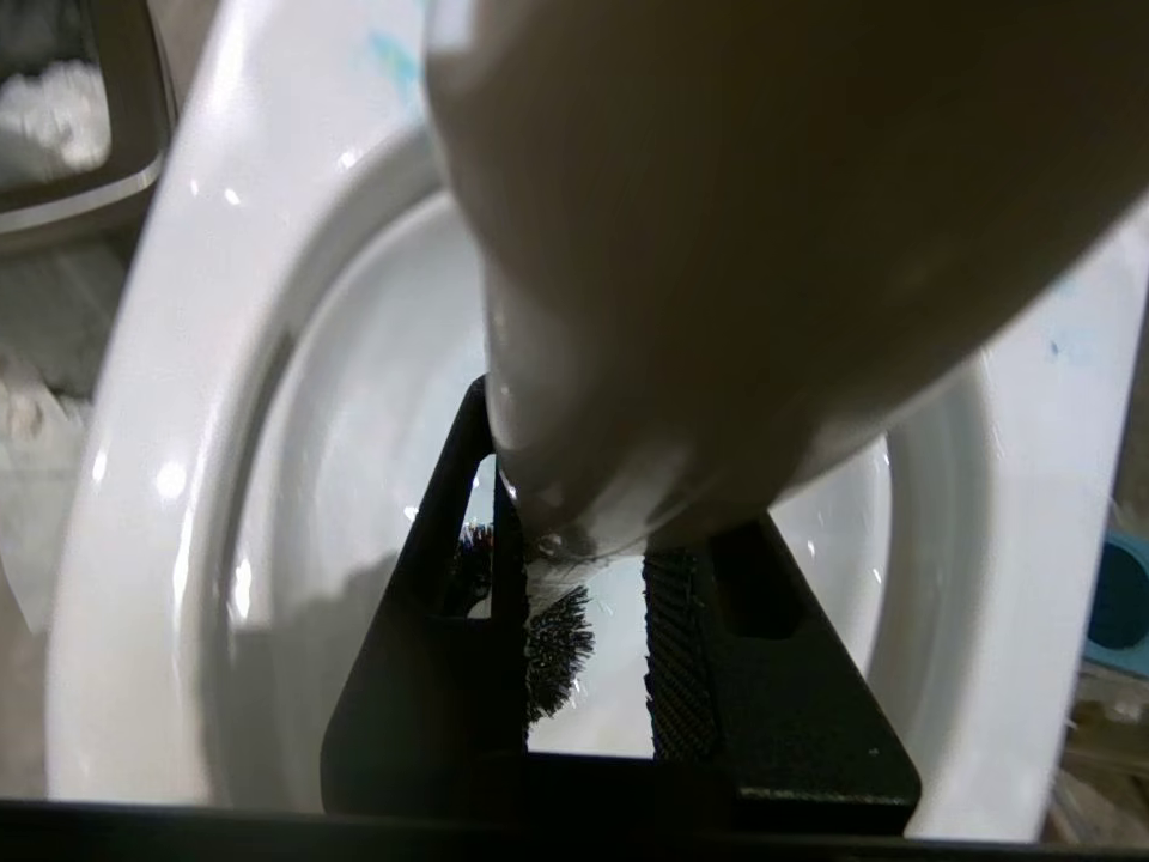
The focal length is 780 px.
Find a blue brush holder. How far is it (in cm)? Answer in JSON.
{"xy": [1130, 594], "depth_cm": 57.5}
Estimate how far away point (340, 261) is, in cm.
31.5
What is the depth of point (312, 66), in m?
0.282
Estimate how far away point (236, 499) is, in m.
0.276
